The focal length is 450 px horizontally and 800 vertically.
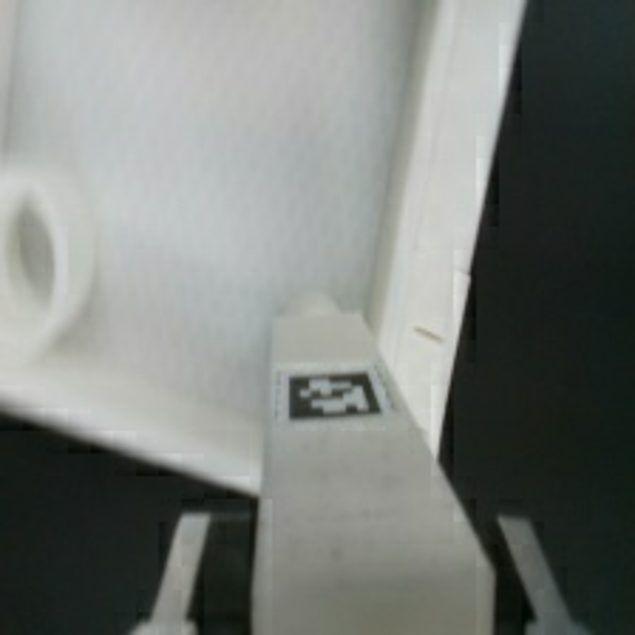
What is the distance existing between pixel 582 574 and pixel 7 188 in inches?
9.78

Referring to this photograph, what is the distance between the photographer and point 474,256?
0.615ft

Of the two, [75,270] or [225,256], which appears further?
[225,256]

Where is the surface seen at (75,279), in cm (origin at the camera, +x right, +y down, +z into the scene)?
(-8.4, -0.6, 15.2)

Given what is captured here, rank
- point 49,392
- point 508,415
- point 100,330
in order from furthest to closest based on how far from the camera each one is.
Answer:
point 508,415
point 100,330
point 49,392

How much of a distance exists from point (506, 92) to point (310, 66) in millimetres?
80

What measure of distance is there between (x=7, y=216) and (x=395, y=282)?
135 mm

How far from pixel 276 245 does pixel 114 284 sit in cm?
6.2

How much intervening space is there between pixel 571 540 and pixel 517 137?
0.11 m

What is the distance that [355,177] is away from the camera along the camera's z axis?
0.18m

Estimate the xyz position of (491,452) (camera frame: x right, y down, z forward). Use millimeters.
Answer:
(75, 35, 197)

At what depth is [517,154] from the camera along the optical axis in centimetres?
18.5

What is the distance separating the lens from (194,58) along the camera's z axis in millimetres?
167

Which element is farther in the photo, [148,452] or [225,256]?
[225,256]

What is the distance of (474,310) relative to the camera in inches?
7.48

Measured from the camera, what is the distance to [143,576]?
7.39 inches

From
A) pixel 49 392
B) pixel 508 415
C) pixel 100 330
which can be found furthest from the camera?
pixel 508 415

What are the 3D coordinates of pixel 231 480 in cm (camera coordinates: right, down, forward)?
(-3.2, 3.3, 15.7)

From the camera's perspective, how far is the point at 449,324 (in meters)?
0.16

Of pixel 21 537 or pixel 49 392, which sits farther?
pixel 21 537

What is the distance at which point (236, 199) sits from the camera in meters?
0.17

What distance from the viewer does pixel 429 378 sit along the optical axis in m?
0.16

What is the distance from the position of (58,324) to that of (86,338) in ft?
0.08
